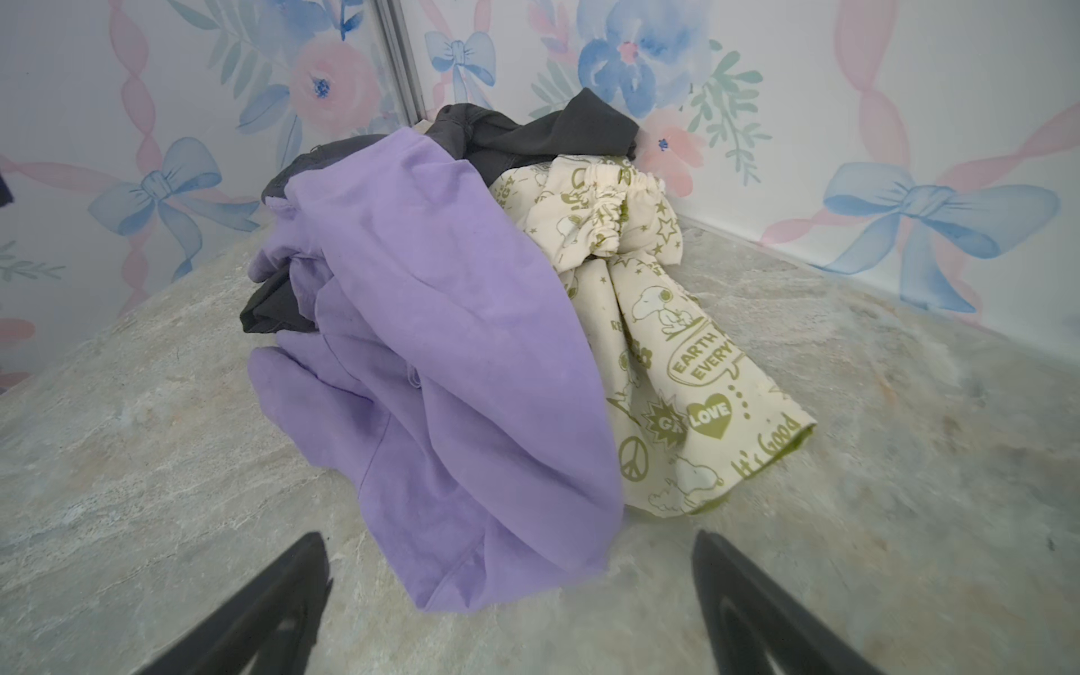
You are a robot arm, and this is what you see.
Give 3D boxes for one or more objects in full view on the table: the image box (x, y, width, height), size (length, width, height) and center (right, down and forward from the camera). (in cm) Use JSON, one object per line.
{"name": "purple cloth garment", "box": [249, 129, 374, 483], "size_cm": [32.1, 24.3, 14.7], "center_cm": [-10.0, 1.0, 28.6]}

